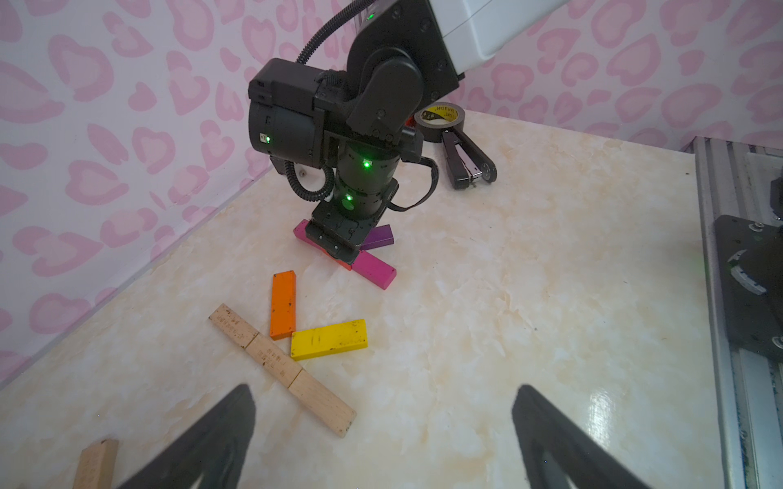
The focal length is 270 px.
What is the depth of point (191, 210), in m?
0.504
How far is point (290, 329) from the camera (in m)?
0.342
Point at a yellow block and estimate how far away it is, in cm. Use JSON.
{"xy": [328, 339], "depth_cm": 32.8}
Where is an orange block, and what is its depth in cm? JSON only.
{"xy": [284, 304], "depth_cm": 36.3}
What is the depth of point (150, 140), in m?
0.421
